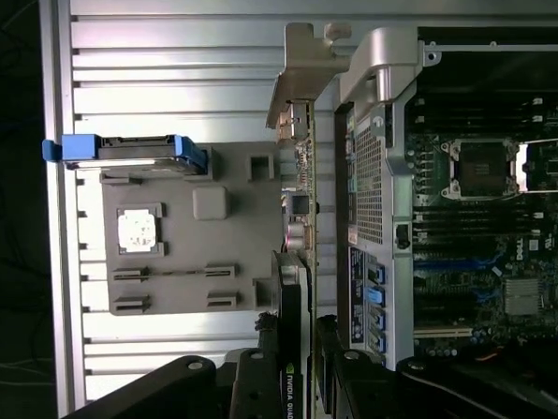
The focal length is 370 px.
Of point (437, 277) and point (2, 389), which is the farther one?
point (2, 389)

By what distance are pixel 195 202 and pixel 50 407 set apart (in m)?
1.475

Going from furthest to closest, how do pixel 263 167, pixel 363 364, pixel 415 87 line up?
pixel 263 167 > pixel 415 87 > pixel 363 364

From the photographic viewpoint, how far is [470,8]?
464mm

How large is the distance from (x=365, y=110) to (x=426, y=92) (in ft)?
0.366

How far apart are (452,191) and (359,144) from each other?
146 millimetres

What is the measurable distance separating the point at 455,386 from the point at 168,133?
43.4 centimetres

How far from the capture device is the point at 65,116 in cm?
45.5

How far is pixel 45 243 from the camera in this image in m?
1.292

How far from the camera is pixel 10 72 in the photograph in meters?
1.268

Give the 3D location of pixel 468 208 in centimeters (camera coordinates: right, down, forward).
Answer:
(23.3, -0.1, 45.3)

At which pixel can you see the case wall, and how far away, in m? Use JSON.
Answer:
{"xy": [371, 176], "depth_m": 0.354}

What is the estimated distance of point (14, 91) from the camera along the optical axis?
1271 millimetres

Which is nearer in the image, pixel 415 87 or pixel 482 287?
pixel 415 87

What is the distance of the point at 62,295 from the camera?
457mm

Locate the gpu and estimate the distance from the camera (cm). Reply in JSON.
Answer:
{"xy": [301, 205], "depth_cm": 15.6}

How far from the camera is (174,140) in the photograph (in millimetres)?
298

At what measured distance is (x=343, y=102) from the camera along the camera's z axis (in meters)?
0.410

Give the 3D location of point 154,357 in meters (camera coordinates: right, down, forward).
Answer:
(-0.160, 0.190, 0.466)
